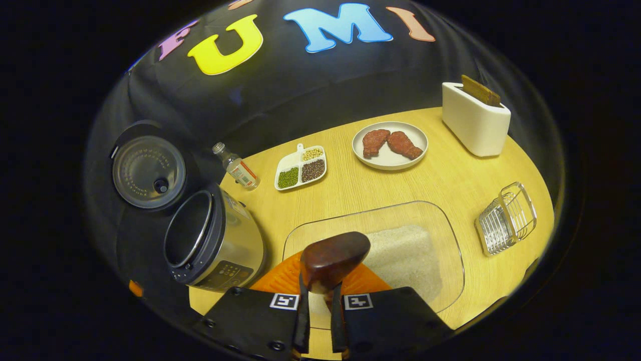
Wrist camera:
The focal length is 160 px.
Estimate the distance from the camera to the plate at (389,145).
I'd say 38.6 centimetres.
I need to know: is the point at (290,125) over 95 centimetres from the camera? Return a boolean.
false
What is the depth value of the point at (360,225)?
The point at (360,225) sits about 29.0 centimetres away.
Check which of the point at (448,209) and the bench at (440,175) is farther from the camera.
The bench at (440,175) is deeper.
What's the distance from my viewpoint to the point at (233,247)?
That's 20.7 centimetres.
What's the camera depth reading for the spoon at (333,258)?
Roughly 7.2 centimetres from the viewpoint.
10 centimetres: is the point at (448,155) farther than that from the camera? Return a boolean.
true
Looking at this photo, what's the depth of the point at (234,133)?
The point at (234,133) sits about 58.7 centimetres away.
